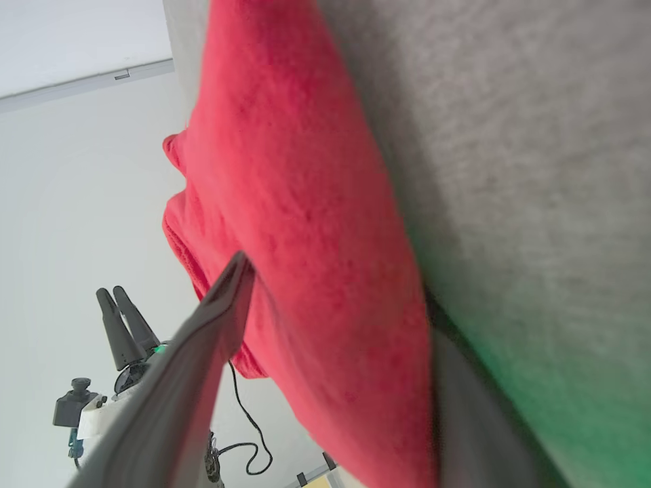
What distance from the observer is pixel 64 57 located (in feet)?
2.180

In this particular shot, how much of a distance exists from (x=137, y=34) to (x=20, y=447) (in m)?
0.984

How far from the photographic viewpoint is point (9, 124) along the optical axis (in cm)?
72.0

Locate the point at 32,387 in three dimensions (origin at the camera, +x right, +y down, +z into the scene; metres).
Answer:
(-0.693, 0.340, 0.734)

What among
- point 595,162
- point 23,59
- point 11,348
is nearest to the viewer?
point 595,162

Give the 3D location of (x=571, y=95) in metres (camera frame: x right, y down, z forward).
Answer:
(0.028, -0.017, 0.037)

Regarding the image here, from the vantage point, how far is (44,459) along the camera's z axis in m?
0.728

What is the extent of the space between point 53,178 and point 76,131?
0.128 meters

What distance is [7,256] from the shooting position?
73.9 centimetres

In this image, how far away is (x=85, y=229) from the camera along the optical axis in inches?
31.51

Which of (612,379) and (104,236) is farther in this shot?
(104,236)

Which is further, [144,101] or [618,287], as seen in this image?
[144,101]

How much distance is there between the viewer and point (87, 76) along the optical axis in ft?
2.503

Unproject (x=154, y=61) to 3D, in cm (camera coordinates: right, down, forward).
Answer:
(-43.8, -46.9, 81.4)

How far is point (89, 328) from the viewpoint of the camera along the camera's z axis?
0.771 metres

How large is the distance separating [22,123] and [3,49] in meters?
0.208

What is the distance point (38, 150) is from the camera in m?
0.748

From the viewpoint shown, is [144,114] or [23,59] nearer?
[23,59]

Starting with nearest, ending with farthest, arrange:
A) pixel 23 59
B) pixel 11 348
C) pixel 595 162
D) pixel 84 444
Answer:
pixel 595 162 < pixel 84 444 < pixel 23 59 < pixel 11 348

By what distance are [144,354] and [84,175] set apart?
0.688 meters

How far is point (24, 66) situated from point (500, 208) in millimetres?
956

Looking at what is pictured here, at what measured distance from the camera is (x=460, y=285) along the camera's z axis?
2.74 inches

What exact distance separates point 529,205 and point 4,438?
1110 millimetres
